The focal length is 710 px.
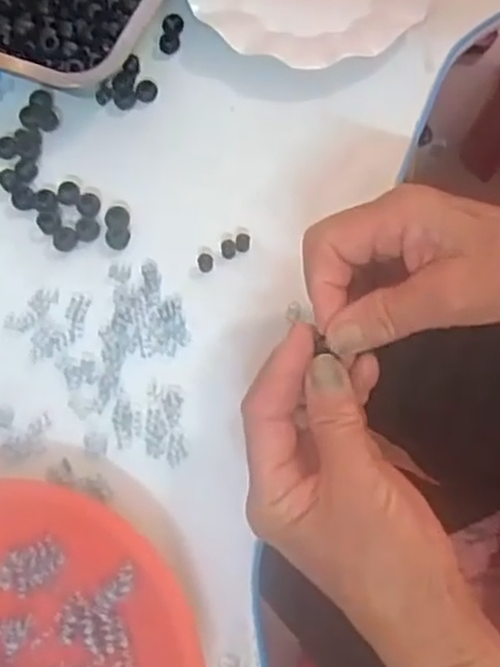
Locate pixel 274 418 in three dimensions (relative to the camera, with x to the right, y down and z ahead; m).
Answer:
(0.010, 0.037, 0.338)

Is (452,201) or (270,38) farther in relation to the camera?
(270,38)

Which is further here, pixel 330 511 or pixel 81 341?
pixel 81 341

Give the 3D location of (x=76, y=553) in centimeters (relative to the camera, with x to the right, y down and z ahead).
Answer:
(-8.9, 10.8, 37.4)

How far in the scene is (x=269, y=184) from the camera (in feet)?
1.50

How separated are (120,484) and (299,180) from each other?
0.711 feet

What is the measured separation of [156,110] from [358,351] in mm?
240

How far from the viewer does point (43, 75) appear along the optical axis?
427mm

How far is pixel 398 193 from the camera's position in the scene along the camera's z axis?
1.116ft

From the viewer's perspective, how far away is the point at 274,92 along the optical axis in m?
0.48

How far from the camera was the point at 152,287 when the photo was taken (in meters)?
0.43

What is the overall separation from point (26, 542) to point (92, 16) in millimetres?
343

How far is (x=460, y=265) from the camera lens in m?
0.31

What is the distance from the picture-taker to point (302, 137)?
0.47 meters

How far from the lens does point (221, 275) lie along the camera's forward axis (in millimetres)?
436

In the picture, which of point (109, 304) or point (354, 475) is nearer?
point (354, 475)

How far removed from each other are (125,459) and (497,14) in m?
0.41

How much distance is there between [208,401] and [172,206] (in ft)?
0.41

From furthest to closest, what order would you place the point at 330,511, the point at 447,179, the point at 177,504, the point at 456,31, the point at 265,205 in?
the point at 447,179 > the point at 456,31 > the point at 265,205 > the point at 177,504 > the point at 330,511

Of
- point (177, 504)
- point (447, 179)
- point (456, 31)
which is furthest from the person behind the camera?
point (447, 179)

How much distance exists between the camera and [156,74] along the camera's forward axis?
1.598 feet

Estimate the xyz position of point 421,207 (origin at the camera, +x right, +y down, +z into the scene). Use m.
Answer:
(0.079, -0.059, 0.328)

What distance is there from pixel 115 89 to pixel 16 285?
15.5cm
